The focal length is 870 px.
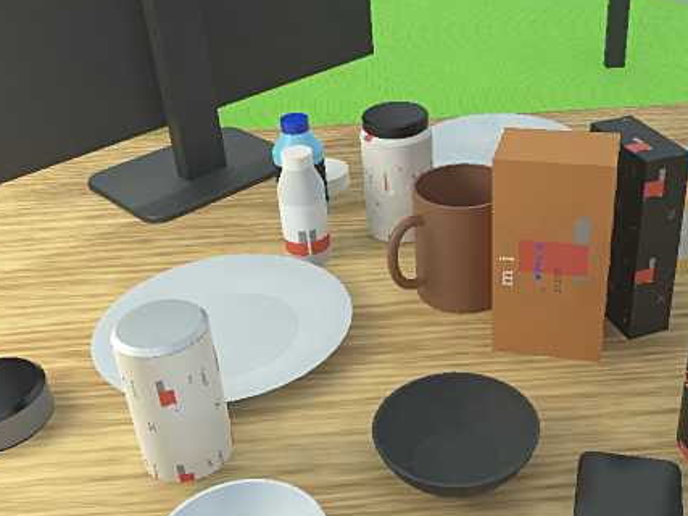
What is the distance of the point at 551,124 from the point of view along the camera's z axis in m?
1.095

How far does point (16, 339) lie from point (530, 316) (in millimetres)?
466

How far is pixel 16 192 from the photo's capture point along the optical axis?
43.24 inches

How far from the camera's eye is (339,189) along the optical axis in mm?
1026

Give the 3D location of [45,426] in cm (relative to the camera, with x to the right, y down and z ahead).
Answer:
(-23.5, 13.4, 71.6)

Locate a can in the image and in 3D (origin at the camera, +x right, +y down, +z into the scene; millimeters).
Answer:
[174, 389], at (-113, 88, 598)

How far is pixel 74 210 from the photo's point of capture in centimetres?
104.4

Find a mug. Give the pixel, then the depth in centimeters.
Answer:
(450,239), 75.7 centimeters

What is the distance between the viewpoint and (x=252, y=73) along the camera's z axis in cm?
110.1

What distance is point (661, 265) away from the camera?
706 millimetres

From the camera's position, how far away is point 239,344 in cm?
78.0

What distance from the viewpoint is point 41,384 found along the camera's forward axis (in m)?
0.709

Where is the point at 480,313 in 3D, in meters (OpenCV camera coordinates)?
(0.126, 0.051, 0.793)
